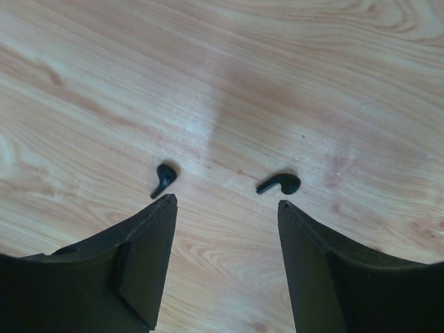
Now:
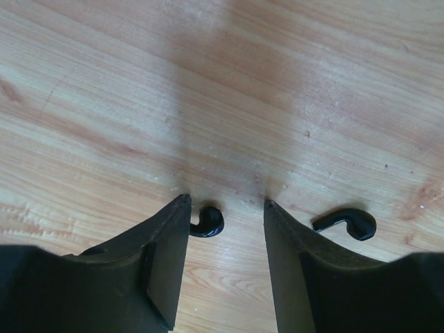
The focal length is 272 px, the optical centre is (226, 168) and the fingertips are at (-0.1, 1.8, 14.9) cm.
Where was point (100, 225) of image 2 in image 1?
[97, 188]
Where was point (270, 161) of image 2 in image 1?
[220, 131]
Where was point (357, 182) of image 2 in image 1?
[284, 150]
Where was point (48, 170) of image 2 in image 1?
[69, 137]
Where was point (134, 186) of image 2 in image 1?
[125, 151]
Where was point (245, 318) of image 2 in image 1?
[212, 297]
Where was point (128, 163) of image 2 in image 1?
[123, 131]
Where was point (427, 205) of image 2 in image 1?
[342, 173]
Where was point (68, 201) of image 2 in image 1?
[77, 164]
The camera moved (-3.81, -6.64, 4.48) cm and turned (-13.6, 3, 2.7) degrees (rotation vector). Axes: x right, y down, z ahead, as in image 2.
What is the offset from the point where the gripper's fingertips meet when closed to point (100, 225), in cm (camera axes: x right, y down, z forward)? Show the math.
Match in image 1: (97, 188)
Lens distortion: small
With the camera's turn undone = (97, 188) rotated by (13.6, -3, -2.7) degrees = (77, 129)
Disparity in y = 129 - 225 = -96 px
Pixels from centre = 129 - 168 = -39 px
Depth = (focal length × move down - pixels from centre × move ahead) / disparity = (272 × (-6.64) - (-39) × 4.48) / (-96) = (-1806.08 - (-174.72)) / (-96) = -1631.36 / (-96) = 17.0 cm
Right of the camera = (x - centre x) × depth / focal length = (100 - 226) × 17.0 / 272 = -7.9 cm
Down from the camera = (y - centre y) × depth / focal length = (225 - 168) × 17.0 / 272 = 3.6 cm
Offset = (right, down, depth) - fingertips = (-7.9, 3.6, 17.0) - (-0.1, 1.8, 14.9) = (-7.8, 1.8, 2.1) cm
Between the fingers? no
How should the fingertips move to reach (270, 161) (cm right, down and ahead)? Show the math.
Match in image 1: (220, 131)
Lens distortion: small
With the camera's turn undone = (220, 131) rotated by (13.6, -3, -2.7) degrees = (201, 62)
Disparity in y = 62 - 161 = -99 px
Pixels from centre = 62 - 168 = -106 px
Depth = (focal length × move down - pixels from centre × move ahead) / disparity = (272 × (-6.64) - (-106) × 4.48) / (-99) = (-1806.08 - (-474.88)) / (-99) = -1331.2 / (-99) = 13.4 cm
Right of the camera = (x - centre x) × depth / focal length = (270 - 226) × 13.4 / 272 = 2.2 cm
Down from the camera = (y - centre y) × depth / focal length = (161 - 168) × 13.4 / 272 = -0.3 cm
Offset = (right, down, depth) - fingertips = (2.2, -0.3, 13.4) - (-0.1, 1.8, 14.9) = (2.3, -2.1, -1.5) cm
Between the fingers? no
